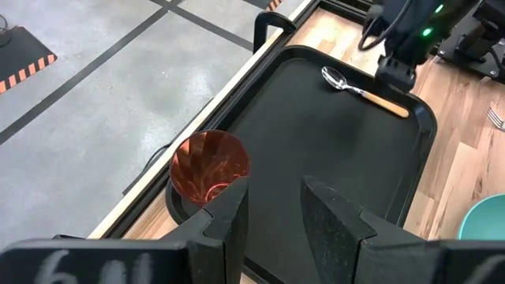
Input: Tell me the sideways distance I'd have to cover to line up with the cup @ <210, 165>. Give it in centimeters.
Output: 7.0cm to the left.
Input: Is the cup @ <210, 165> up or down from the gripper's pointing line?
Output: Down.
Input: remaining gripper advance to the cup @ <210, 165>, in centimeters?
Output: ~21.8cm.
